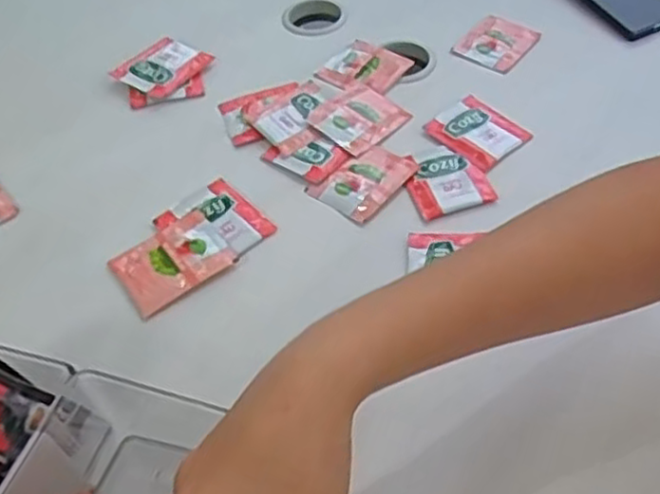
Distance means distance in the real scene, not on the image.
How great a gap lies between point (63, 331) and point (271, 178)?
0.19 metres

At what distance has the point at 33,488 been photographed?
42.8cm

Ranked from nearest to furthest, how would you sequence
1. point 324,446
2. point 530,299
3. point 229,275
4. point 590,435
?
point 324,446
point 530,299
point 590,435
point 229,275

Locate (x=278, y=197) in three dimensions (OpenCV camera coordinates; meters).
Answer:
(-0.039, -0.041, 0.584)

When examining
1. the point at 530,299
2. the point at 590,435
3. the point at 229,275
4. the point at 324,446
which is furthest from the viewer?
the point at 229,275

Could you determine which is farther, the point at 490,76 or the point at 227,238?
the point at 490,76

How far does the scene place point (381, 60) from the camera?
681 mm

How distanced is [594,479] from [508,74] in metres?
0.40

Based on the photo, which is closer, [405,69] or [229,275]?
[229,275]

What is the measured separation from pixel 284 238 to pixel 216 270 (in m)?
0.06

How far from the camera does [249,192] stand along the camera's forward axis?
594 mm

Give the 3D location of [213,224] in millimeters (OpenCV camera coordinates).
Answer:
(-87, -19, 566)

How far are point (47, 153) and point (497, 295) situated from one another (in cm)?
46.0

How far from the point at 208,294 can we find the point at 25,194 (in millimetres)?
198

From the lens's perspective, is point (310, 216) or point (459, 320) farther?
point (310, 216)

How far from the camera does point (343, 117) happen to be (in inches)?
24.28

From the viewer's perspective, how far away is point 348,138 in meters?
0.61

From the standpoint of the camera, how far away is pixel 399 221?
54.6 cm

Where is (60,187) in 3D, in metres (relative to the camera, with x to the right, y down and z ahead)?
(-0.216, -0.051, 0.620)

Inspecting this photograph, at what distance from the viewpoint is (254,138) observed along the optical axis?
2.046ft

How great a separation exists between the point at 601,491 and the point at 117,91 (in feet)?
1.77

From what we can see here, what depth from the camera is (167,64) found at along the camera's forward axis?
692 millimetres

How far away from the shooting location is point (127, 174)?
2.025ft
